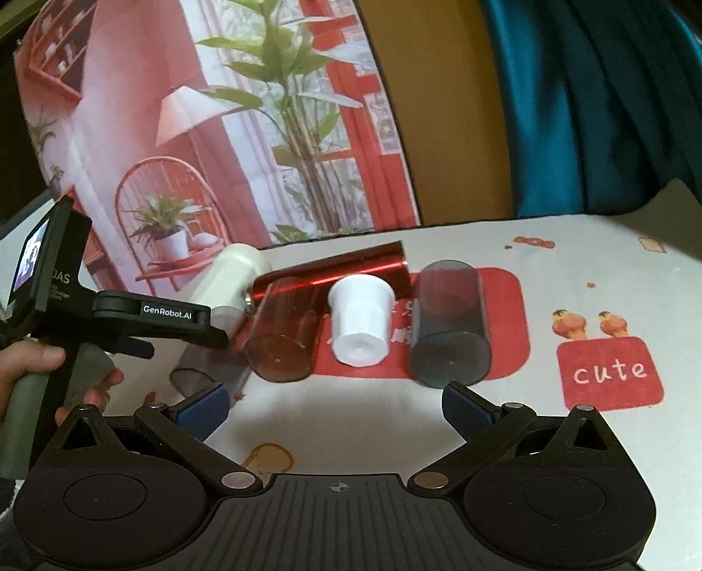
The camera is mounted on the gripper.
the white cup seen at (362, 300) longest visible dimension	86 mm
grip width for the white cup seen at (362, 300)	53 mm
